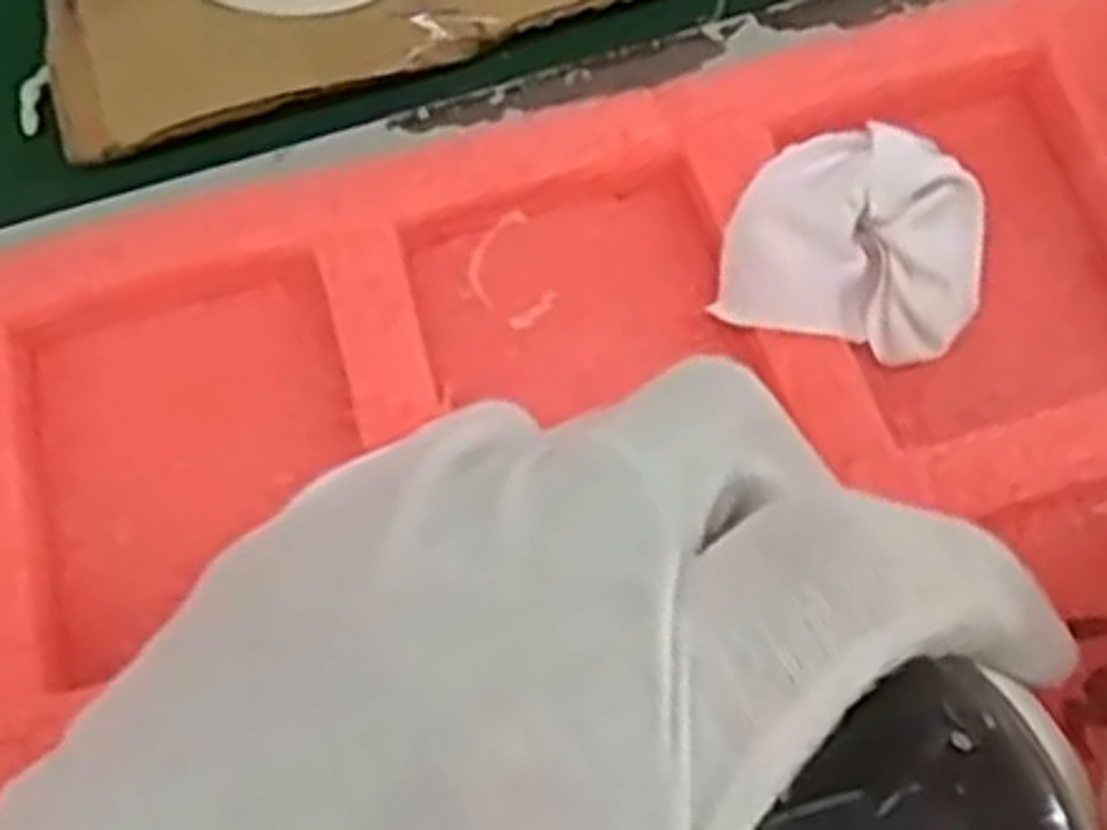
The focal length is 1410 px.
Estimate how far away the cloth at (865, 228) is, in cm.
24.5
